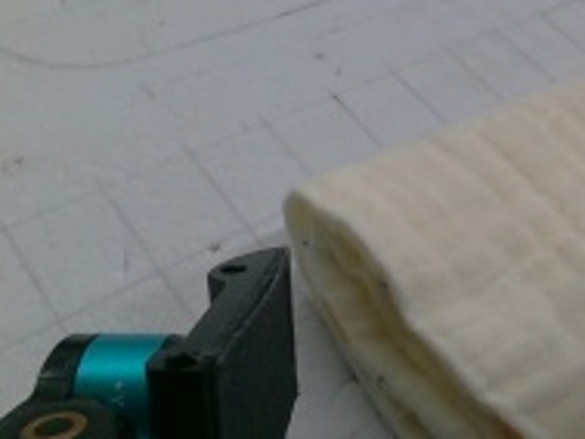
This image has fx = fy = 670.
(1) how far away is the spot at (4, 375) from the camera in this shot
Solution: Maybe 12 cm.
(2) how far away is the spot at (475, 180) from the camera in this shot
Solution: Maybe 13 cm.
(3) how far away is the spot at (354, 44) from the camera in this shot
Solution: Maybe 19 cm.
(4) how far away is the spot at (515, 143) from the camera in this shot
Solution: Maybe 14 cm.
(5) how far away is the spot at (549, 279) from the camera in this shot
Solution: Maybe 11 cm.
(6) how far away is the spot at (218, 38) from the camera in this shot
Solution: Maybe 18 cm.
